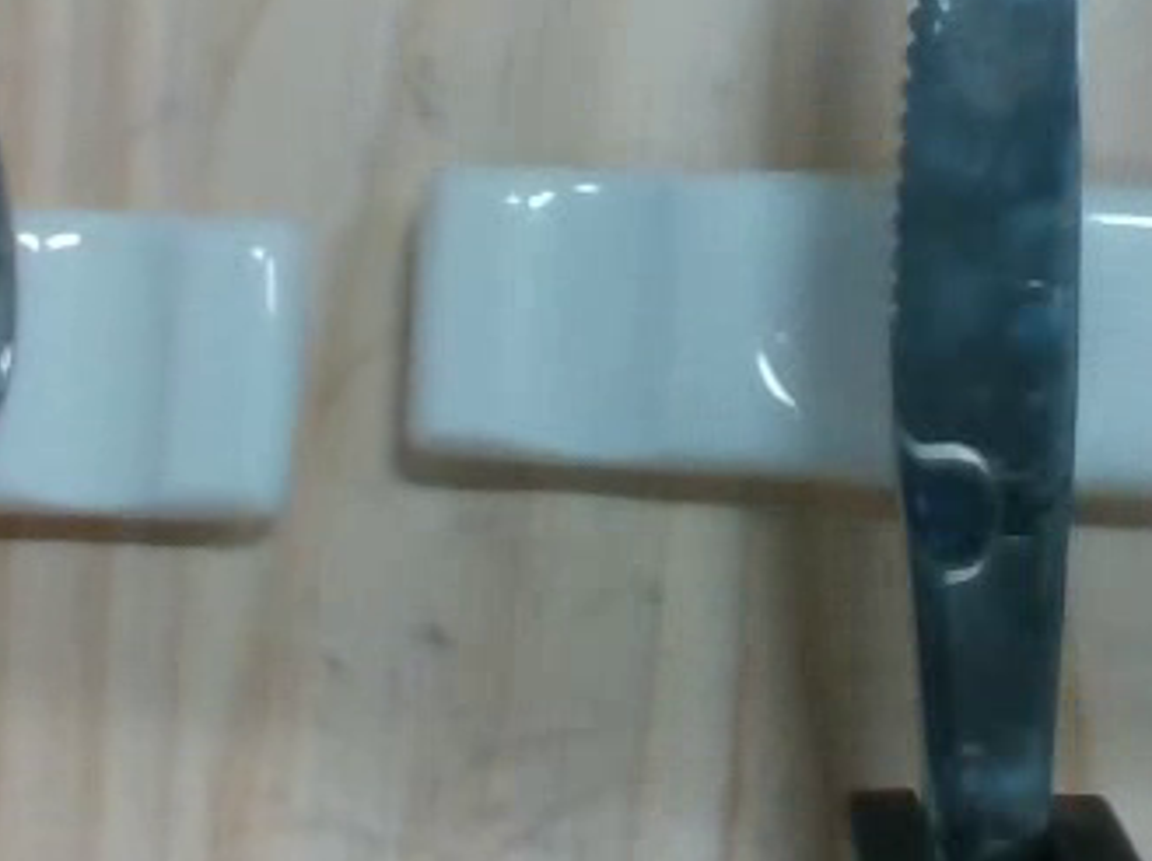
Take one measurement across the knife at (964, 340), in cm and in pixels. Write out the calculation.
True size ≈ 1.6 cm
Endpoints: (890, 338), (1076, 344)
Size in the image = √((1076 - 890)² + (344 - 338)²) = 186 px
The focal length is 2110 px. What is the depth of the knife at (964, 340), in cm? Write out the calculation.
Distance = focal length · true size / size in the image = 2110 · 1.6 / 186 = 18.2 cm
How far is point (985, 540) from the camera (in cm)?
17.7
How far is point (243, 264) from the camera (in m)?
0.234
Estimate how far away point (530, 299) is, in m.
0.232
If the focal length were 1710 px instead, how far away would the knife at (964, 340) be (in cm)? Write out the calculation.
Distance = focal length · true size / size in the image = 1710 · 1.6 / 186 = 14.7 cm
